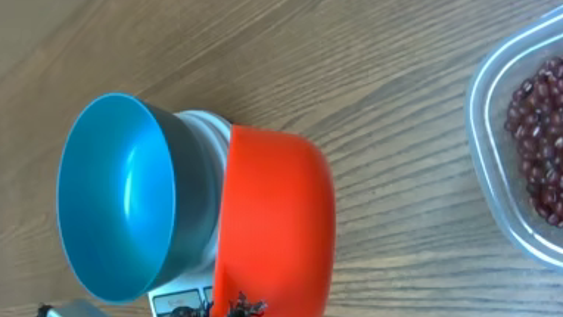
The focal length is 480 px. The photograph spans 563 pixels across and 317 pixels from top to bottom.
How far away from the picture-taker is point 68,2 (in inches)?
23.32

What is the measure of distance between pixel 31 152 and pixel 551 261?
0.66 meters

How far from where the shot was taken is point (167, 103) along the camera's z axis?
0.49 m

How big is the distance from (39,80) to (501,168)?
0.64 meters

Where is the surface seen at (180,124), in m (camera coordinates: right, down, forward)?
(-0.079, -0.026, 0.364)

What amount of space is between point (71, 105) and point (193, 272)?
32.5 centimetres

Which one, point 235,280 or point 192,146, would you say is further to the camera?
point 192,146

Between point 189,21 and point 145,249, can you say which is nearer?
point 145,249

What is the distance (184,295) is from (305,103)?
0.20m

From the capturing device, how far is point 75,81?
1.980 feet

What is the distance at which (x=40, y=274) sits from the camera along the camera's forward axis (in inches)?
24.83

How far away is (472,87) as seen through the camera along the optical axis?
24.1cm

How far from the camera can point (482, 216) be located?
0.31 meters

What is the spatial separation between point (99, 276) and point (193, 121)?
15.6cm

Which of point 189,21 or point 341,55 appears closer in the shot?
point 341,55

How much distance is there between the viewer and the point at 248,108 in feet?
1.38

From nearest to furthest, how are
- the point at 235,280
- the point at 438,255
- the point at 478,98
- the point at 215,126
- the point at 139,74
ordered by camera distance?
1. the point at 235,280
2. the point at 478,98
3. the point at 438,255
4. the point at 215,126
5. the point at 139,74

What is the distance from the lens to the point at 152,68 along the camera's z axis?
0.51 metres

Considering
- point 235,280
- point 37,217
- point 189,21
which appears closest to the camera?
point 235,280

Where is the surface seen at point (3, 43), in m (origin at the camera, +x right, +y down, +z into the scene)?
(-0.406, -0.169, 0.652)

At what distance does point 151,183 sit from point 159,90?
114 mm

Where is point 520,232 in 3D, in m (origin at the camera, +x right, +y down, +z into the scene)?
(0.107, 0.033, 0.230)

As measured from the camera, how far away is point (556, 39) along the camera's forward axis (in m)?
0.23
